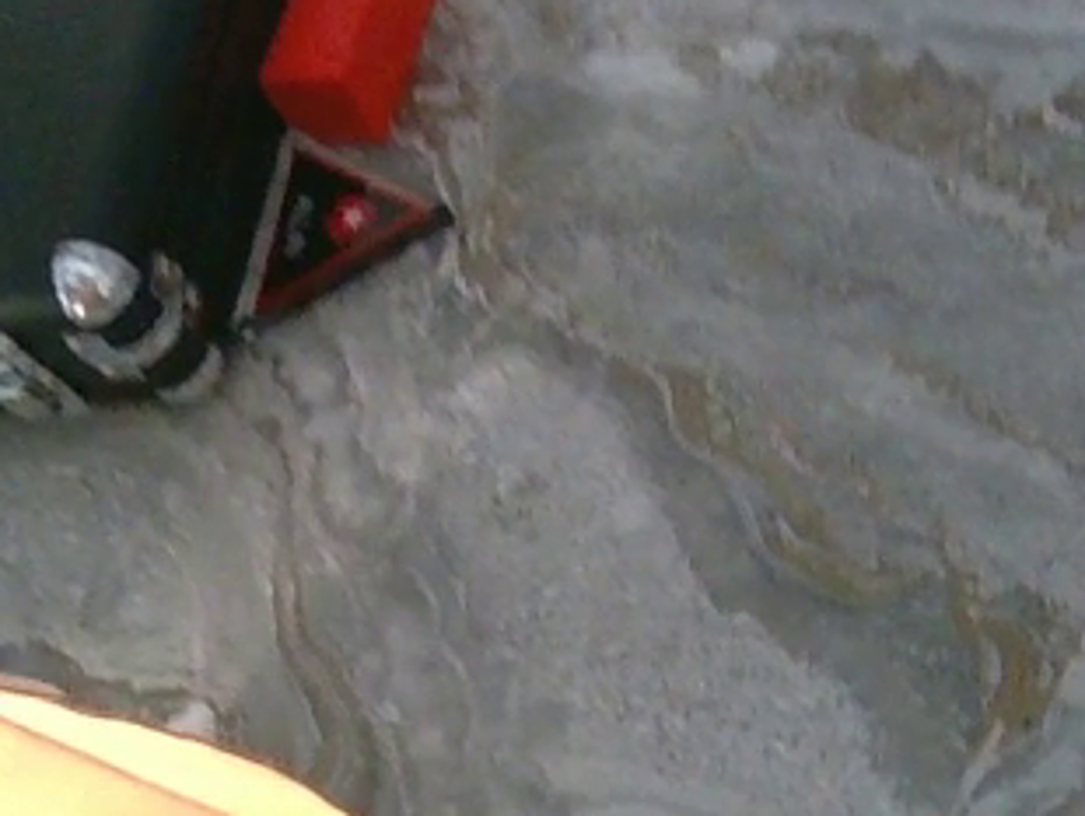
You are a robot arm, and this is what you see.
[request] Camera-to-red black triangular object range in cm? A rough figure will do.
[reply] The depth is 40cm.
